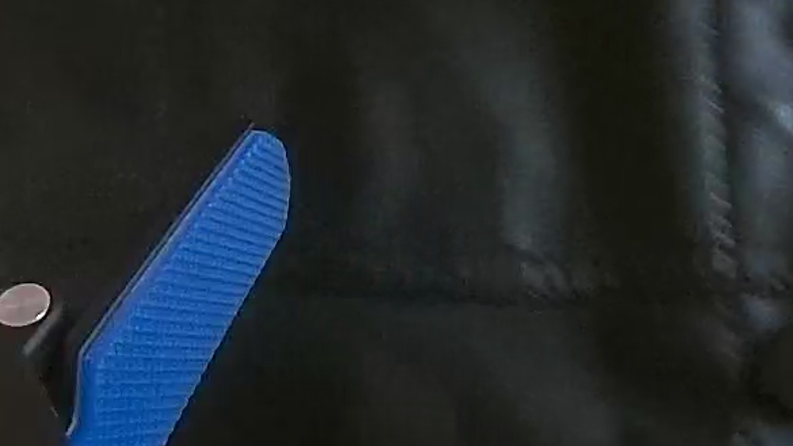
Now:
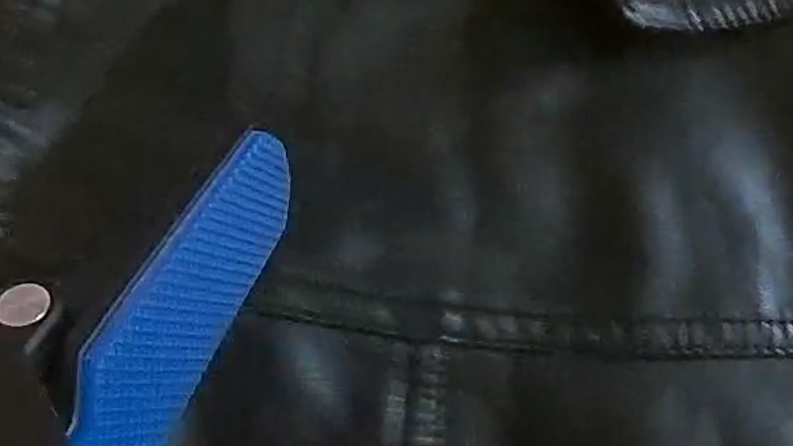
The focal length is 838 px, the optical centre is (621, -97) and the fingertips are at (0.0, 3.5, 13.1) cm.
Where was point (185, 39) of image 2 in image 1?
out of view
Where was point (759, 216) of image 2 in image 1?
[517, 123]
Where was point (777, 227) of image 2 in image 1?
[541, 137]
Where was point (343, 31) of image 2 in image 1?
out of view
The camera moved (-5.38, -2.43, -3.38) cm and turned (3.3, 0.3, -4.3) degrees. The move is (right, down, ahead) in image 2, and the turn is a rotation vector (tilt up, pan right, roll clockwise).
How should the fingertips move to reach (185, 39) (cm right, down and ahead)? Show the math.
Match in image 1: out of view, so can't triangulate
Estimated depth ≈ 15.9 cm
Right of the camera ≈ -9.3 cm
Down from the camera ≈ 2.9 cm
Offset = (right, down, depth) - fingertips = (-9.3, 2.9, 15.9) - (0.0, 3.5, 13.1) = (-9.3, -0.6, 2.8) cm
Would the fingertips close on that exact spot? no
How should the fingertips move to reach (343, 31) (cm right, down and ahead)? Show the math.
Match in image 1: out of view, so can't triangulate
Estimated depth ≈ 17.3 cm
Right of the camera ≈ -6.0 cm
Down from the camera ≈ 2.8 cm
Offset = (right, down, depth) - fingertips = (-6.0, 2.8, 17.3) - (0.0, 3.5, 13.1) = (-6.0, -0.7, 4.2) cm
Would the fingertips close on that exact spot? no
